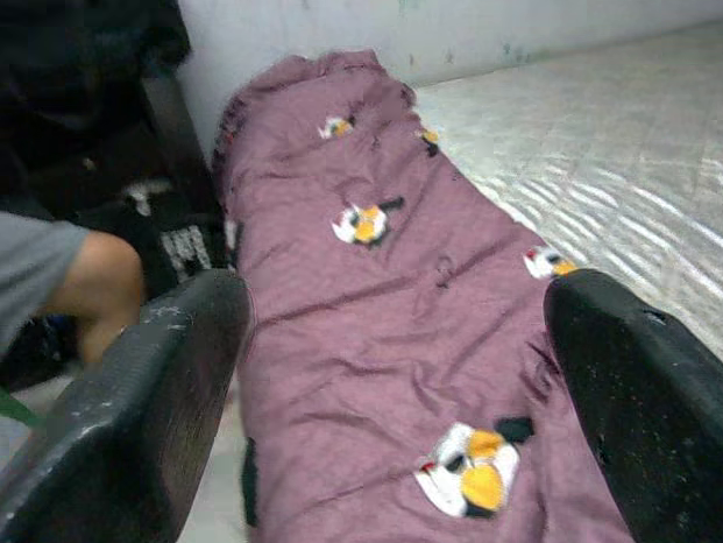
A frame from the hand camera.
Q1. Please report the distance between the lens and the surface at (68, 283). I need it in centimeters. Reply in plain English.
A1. The range from the camera to the surface at (68, 283) is 70.2 centimeters.

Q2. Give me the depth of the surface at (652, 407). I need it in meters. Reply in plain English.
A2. The surface at (652, 407) sits 0.066 meters from the camera.

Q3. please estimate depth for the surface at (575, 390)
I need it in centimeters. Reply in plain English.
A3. Relative to the camera, the surface at (575, 390) sits at a depth of 8.9 centimeters.

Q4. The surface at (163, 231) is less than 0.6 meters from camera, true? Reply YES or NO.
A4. NO

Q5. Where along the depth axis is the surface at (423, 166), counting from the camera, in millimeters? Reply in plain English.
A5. The surface at (423, 166) lies at roughly 918 millimeters from the camera.

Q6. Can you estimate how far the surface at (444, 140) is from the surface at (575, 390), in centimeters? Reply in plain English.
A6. As the crow flies, the surface at (575, 390) to the surface at (444, 140) is 104.4 centimeters.

